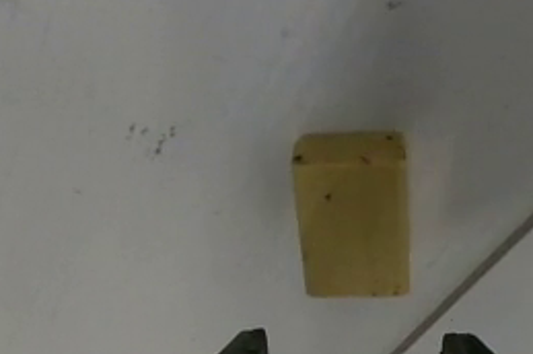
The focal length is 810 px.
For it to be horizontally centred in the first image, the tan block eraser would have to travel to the left.
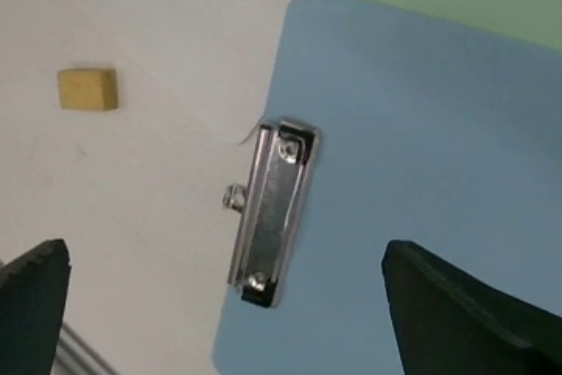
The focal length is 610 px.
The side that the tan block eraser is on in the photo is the left.
